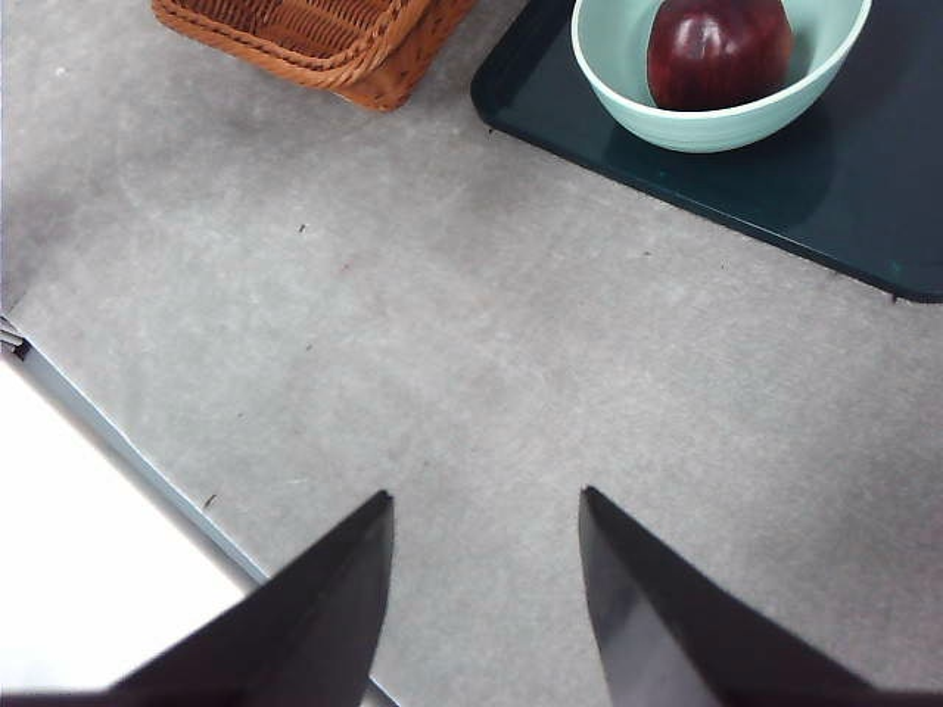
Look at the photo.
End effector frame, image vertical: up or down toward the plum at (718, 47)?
up
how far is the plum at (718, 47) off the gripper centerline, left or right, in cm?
9.6 right
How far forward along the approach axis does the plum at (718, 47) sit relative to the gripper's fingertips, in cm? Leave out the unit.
19.8
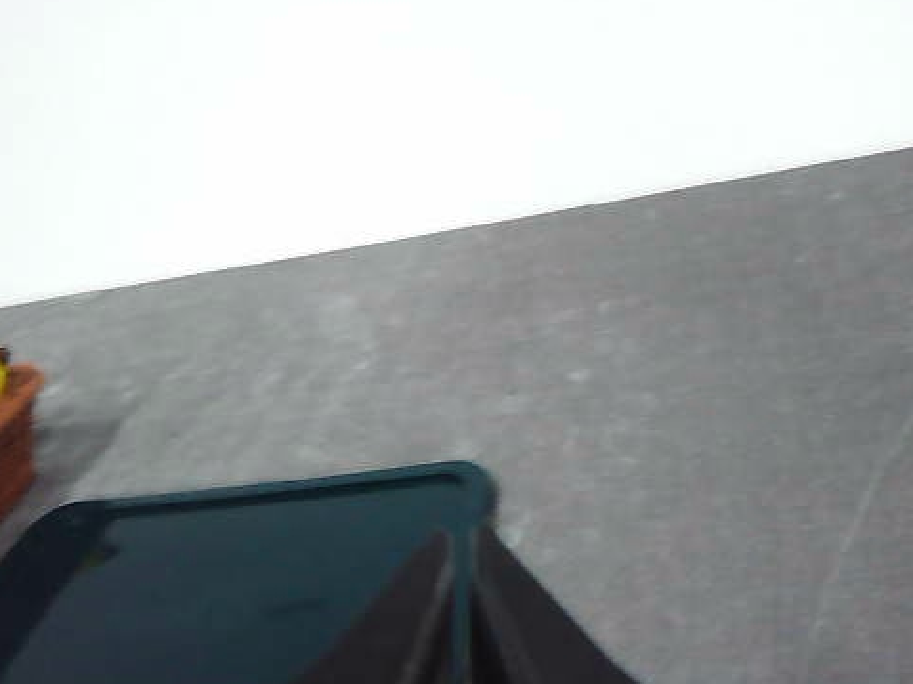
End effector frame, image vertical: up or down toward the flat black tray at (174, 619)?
down
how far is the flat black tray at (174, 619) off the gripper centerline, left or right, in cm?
12.9 left
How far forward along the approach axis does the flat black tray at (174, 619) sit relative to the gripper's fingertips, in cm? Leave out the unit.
22.0
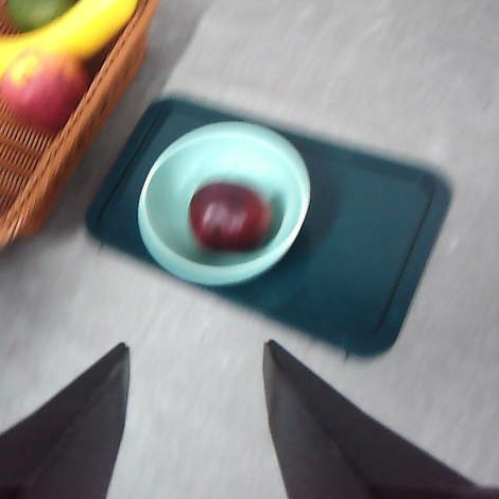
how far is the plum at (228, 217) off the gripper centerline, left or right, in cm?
2.4 right
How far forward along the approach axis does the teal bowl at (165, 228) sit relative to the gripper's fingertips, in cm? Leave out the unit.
23.6
